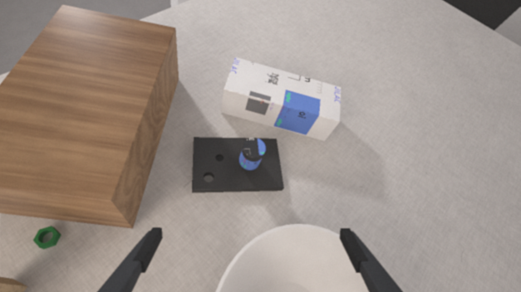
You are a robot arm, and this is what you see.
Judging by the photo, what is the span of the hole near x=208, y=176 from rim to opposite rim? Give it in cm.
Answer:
1.2
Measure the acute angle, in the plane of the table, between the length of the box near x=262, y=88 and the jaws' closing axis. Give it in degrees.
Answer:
11
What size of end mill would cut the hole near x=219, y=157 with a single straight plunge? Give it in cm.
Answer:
0.9
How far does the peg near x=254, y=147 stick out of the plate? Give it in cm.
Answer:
3.6
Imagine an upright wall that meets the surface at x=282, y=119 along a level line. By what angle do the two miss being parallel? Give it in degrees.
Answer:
0
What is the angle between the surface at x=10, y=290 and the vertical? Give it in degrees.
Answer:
0
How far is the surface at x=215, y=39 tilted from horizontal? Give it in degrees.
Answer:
0
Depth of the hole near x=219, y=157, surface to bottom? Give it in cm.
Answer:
0.5
